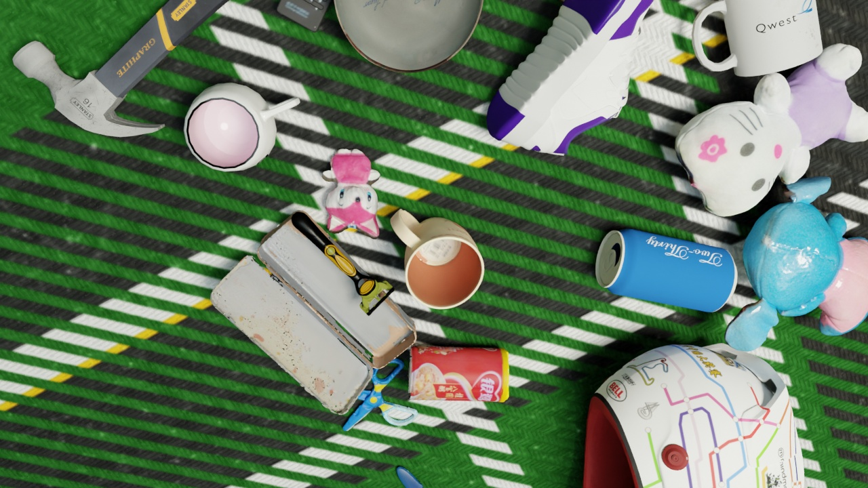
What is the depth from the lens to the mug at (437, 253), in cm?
69.5
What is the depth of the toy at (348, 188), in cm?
69.9
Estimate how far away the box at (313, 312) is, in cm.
73.6
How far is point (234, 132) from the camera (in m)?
0.609
